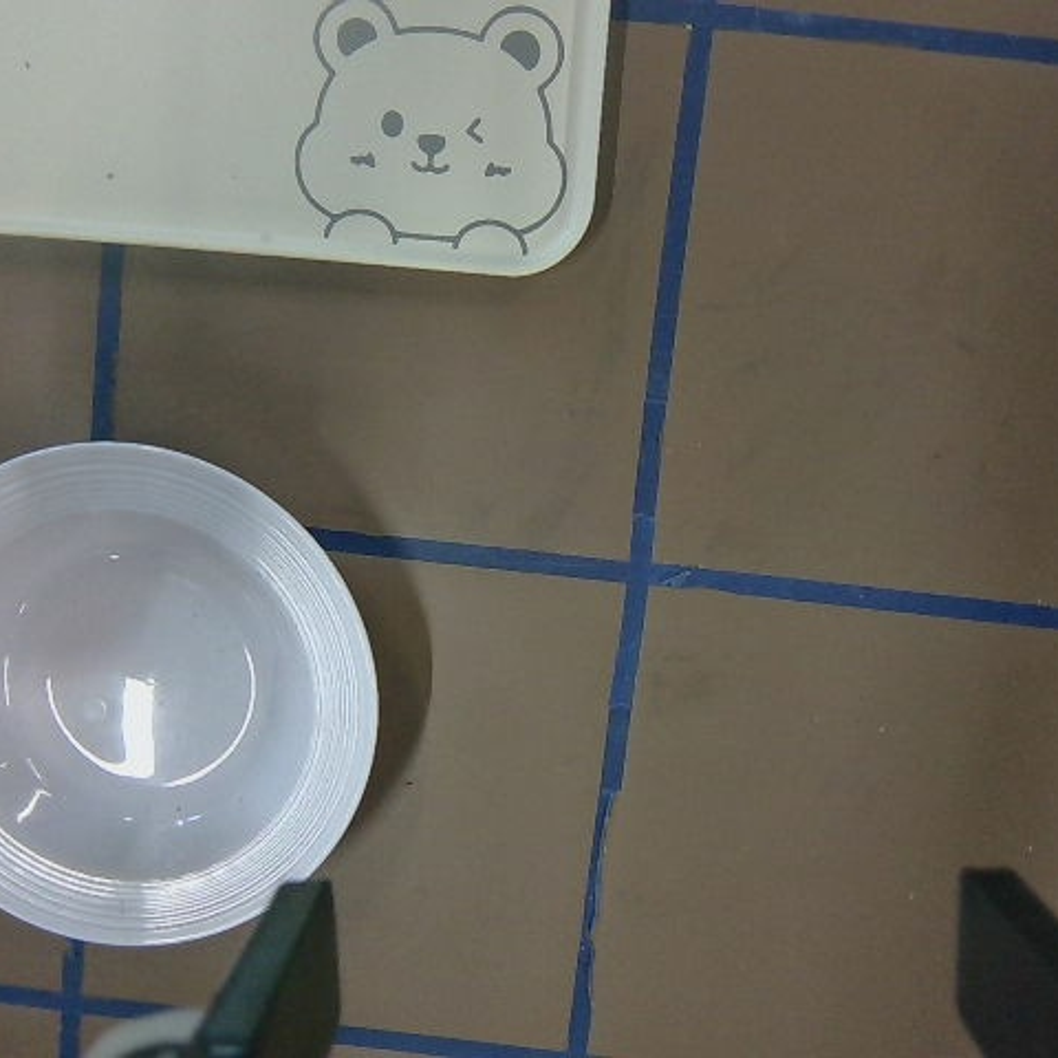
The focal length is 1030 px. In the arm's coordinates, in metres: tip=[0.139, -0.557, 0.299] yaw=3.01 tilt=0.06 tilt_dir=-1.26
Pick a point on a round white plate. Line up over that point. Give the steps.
Round white plate: at (159, 638)
Spot straight below the gripper: (610, 616)
Gap right in the image: about -0.204 m
Gap up in the image: about -0.005 m
Image right, in the arm's axes = (cos(yaw), sin(yaw)) = (cos(3.01), sin(3.01)) = (-0.991, 0.131)
Image up, in the arm's axes = (-sin(yaw), cos(yaw)) = (-0.131, -0.991)
Move = gap right * image right + gap up * image up = -0.204 * (-0.991, 0.131) + (-0.005) * (-0.131, -0.991) = (0.203, -0.022) m
Target = tip + move = (0.139, -0.557) + (0.203, -0.022) = (0.342, -0.579) m
Length of the move = sqrt(0.203^2 + (-0.022)^2) = 0.204 m
Lined up to begin with (within 0.02 m)? 0.204 >= 0.02, so no
